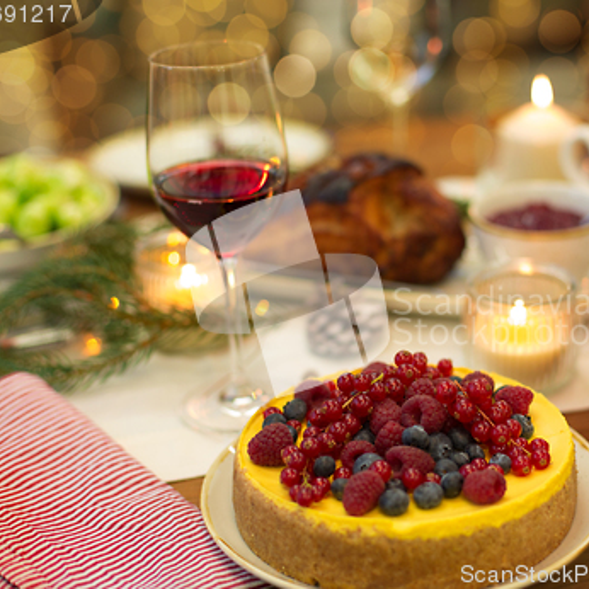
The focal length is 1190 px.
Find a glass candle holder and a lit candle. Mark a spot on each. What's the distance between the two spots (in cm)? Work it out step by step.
Glass candle holder: at (525, 324), depth: about 79.6 cm
Lit candle: at (533, 137), depth: about 106.6 cm
Gap in the image plane: about 16.5 cm
Depth gap = 106.6 - 79.6 = 27.0 cm
Distance = sqrt(gap in the image plane^2 + depth gap^2) = sqrt(16.5^2 + 27.0^2) = 31.6 cm
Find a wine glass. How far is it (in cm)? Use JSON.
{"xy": [217, 181], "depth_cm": 74.9}
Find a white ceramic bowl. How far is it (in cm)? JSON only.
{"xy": [540, 242], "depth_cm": 88.3}
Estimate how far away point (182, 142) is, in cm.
75.6
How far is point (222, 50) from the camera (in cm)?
75.5
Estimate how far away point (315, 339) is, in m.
0.838
